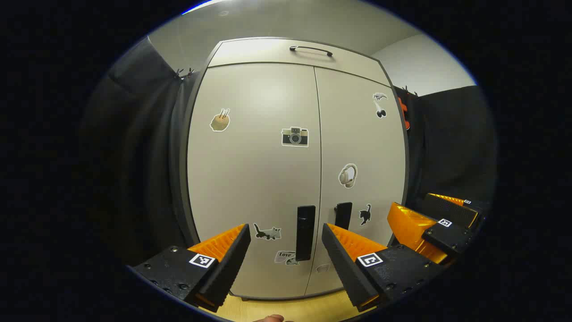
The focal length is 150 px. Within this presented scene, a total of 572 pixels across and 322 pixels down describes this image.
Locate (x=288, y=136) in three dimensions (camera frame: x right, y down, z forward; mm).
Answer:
(4, -52, 240)

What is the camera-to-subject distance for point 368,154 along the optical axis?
9.73 inches

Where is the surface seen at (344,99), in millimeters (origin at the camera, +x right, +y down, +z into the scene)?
(119, -148, 245)

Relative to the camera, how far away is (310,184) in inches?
9.57

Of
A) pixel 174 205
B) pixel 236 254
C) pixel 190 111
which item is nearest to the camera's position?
pixel 236 254

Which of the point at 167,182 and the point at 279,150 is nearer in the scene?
the point at 279,150

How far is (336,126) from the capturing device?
9.64 inches

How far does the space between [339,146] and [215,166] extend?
22.3 cm

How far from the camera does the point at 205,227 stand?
21.9 centimetres

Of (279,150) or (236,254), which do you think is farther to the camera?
(279,150)

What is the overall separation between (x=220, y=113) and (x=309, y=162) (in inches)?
7.37

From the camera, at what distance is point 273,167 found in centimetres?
23.7

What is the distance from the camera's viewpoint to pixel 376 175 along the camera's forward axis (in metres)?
0.25

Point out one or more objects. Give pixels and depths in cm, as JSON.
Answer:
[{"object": "pale shoe cabinet", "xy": [267, 179], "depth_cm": 23.6}]

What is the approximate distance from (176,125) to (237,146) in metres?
0.59

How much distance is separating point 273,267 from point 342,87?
472 millimetres

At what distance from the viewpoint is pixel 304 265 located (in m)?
0.25

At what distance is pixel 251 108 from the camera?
0.765ft
